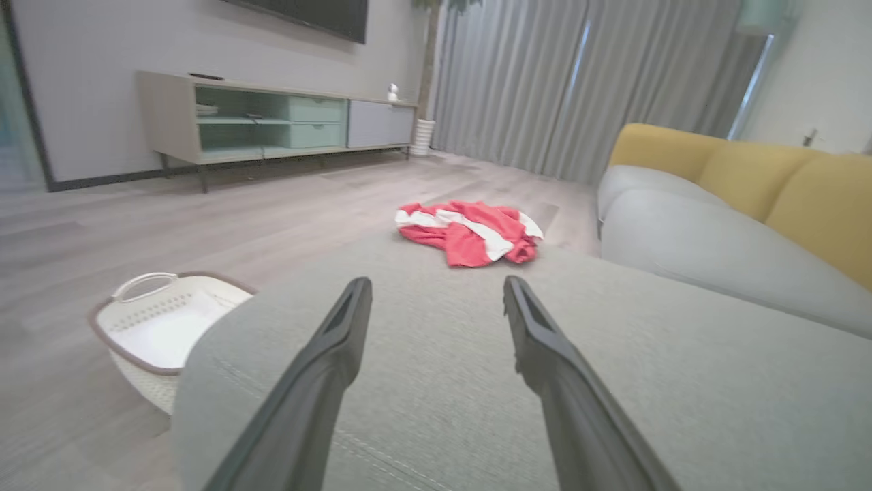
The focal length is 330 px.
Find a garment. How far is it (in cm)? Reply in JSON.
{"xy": [482, 232], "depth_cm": 46.5}
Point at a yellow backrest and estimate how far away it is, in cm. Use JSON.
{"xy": [749, 169], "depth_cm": 163.6}
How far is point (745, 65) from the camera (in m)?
2.713
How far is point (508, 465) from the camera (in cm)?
22.3
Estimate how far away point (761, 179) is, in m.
1.477
